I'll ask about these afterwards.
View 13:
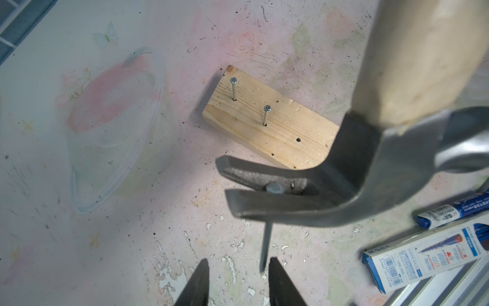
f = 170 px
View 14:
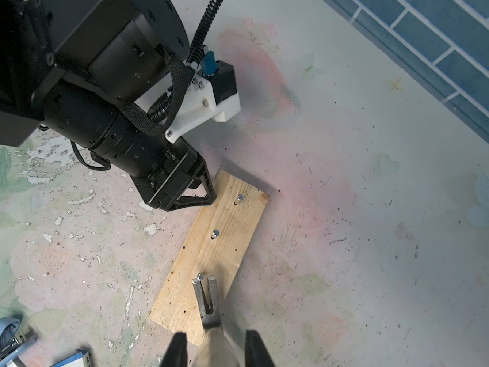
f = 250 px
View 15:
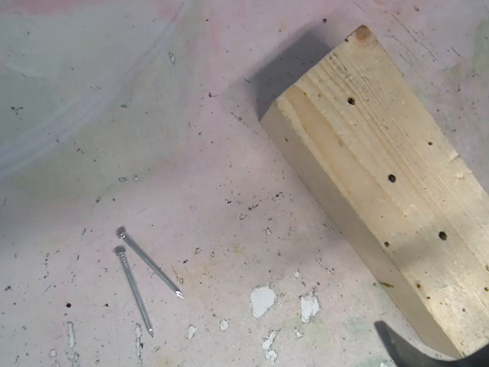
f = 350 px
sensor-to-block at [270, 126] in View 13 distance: 228 mm
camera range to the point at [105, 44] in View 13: 292 mm
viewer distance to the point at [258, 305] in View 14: 348 mm
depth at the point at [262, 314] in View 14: 346 mm
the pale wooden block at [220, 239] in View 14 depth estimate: 320 mm
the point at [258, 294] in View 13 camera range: 250 mm
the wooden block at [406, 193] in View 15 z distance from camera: 233 mm
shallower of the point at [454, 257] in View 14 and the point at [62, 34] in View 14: the point at [62, 34] in View 14
